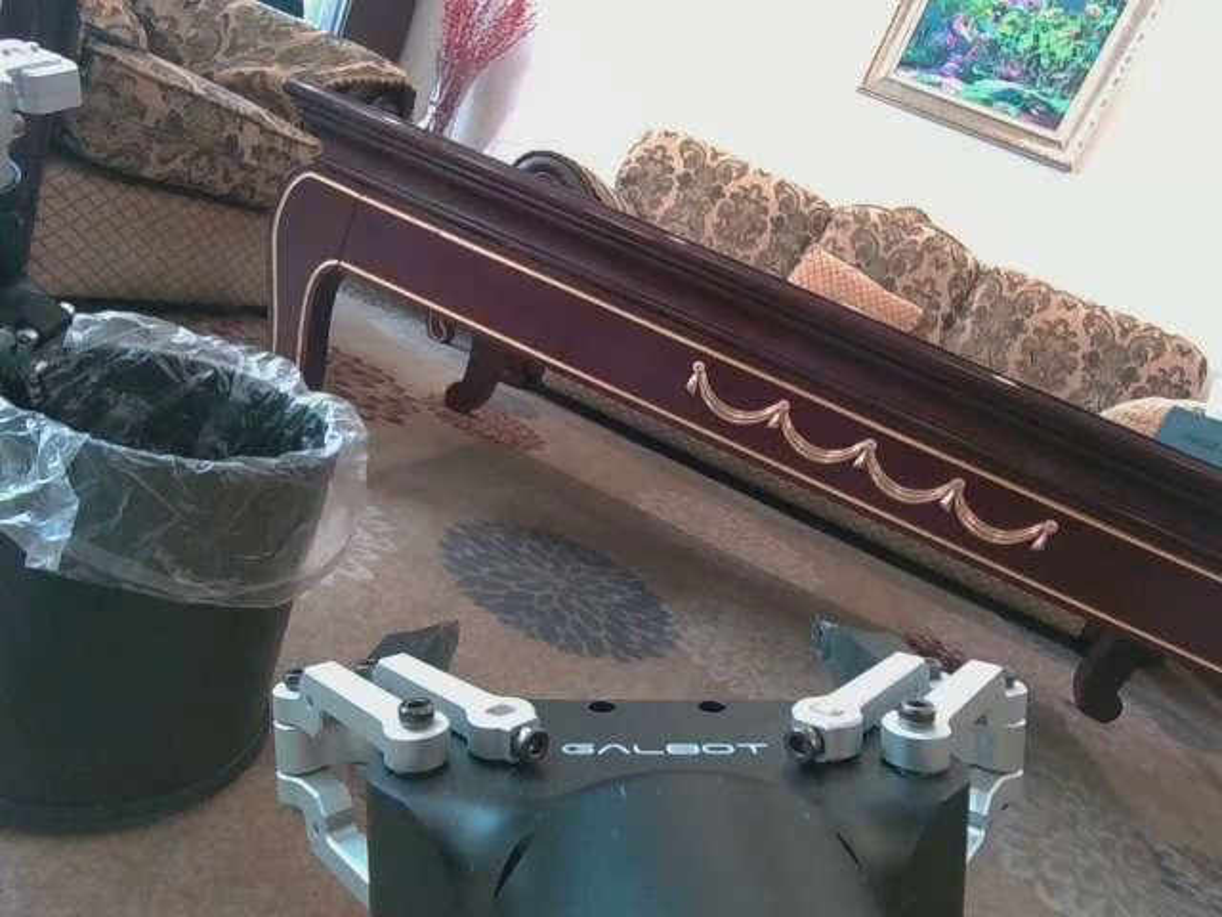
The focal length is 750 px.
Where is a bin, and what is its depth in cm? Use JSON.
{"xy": [184, 488], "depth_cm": 41.4}
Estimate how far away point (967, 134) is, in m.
2.650
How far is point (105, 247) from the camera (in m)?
1.273
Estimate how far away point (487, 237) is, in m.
0.940
